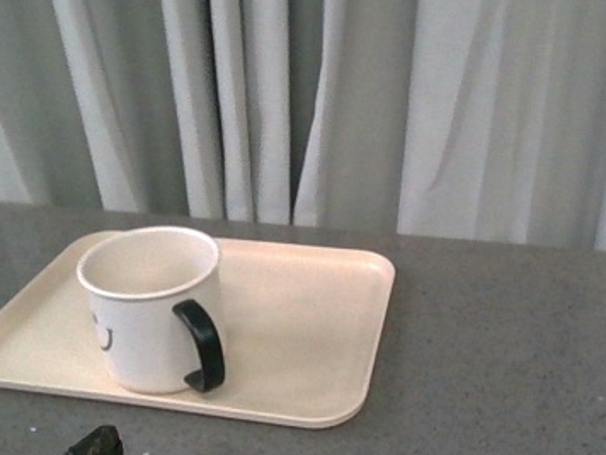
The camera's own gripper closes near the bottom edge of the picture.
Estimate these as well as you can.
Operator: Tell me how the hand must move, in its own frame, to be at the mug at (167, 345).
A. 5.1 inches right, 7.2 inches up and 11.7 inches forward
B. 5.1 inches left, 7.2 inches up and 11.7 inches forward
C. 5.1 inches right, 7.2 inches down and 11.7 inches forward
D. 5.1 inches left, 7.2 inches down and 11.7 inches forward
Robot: D
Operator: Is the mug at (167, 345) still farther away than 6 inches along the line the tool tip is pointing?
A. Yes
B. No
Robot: A
